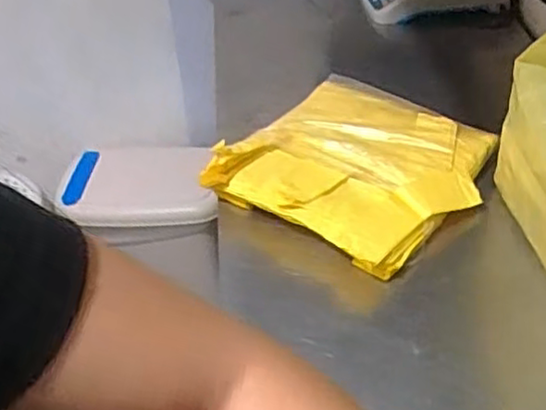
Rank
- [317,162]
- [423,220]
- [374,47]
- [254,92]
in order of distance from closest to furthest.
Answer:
[423,220]
[317,162]
[374,47]
[254,92]

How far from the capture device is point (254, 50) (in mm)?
1324

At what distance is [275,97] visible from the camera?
138.0 cm

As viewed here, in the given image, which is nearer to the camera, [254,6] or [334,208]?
[334,208]

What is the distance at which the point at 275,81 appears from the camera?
1354 mm

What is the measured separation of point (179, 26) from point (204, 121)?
0.211 meters

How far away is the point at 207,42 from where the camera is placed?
1.398 meters

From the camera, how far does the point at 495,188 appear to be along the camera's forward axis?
0.737 m

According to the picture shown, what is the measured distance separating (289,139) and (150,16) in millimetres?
847

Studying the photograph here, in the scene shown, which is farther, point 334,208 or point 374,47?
point 374,47

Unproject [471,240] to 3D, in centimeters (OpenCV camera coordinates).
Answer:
(20.5, 3.7, 68.3)

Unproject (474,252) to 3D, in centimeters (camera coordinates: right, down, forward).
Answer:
(20.5, 4.8, 67.3)

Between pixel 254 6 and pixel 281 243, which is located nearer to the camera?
pixel 281 243

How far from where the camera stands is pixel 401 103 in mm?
820

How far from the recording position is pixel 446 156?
751 mm

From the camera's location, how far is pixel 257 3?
123.9 centimetres

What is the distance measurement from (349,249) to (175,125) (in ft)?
3.345

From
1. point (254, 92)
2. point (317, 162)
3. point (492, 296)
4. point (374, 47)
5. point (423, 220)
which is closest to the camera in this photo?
point (492, 296)

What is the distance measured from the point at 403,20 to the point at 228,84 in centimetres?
48.9

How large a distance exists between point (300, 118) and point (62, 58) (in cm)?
111.3

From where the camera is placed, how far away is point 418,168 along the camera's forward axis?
2.443ft

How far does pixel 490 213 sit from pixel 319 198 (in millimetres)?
184

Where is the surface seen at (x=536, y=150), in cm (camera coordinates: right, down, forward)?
(23.8, -4.9, 58.8)
